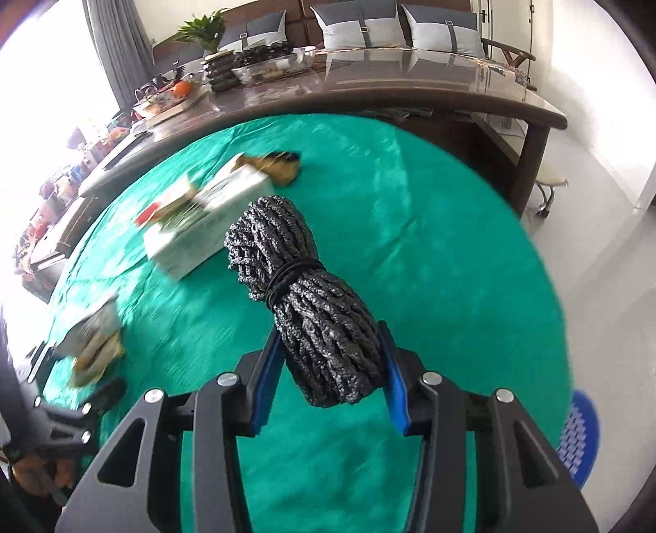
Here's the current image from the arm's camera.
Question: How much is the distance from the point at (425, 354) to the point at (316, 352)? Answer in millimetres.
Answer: I'd say 82 mm.

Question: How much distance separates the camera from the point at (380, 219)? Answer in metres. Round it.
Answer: 0.21 m, roughly.

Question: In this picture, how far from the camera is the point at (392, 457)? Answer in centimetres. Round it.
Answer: The camera is 11 cm from the point at (392, 457).

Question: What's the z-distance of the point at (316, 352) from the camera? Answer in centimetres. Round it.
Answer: I'd say 9 cm.

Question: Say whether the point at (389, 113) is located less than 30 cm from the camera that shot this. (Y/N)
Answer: N

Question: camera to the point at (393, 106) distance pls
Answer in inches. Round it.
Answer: About 14 in from the camera.

